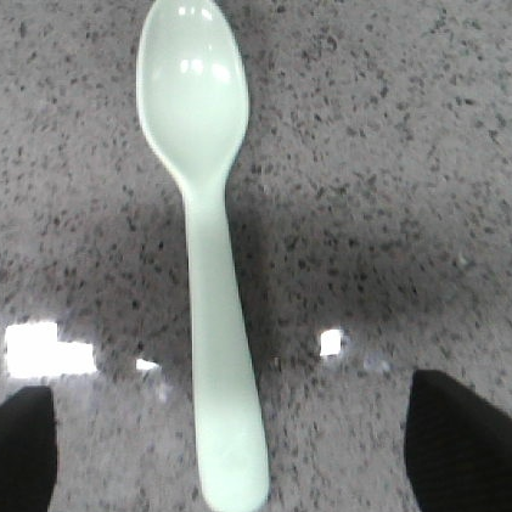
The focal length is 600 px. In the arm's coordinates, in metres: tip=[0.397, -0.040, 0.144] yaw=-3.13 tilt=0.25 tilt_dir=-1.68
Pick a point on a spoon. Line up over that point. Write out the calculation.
Spoon: at (191, 88)
Spot straight below the gripper: (219, 339)
Gap right in the picture ~ -0.008 m
Gap up in the picture ~ 0.073 m
Picture right, in the arm's axes = (cos(yaw), sin(yaw)) = (cos(-3.13), sin(-3.13)) = (-1.000, -0.012)
Picture up, in the arm's axes = (-sin(yaw), cos(yaw)) = (0.012, -1.000)
Move = gap right * picture right + gap up * picture up = -0.008 * (-1.000, -0.012) + 0.073 * (0.012, -1.000) = (0.009, -0.073) m
Target = tip + move = (0.397, -0.040) + (0.009, -0.073) = (0.406, -0.113) m
Length of the move = sqrt(0.009**2 + (-0.073)**2) = 0.074 m
Already lined up (within 0.02 m)? 0.074 >= 0.02, so no
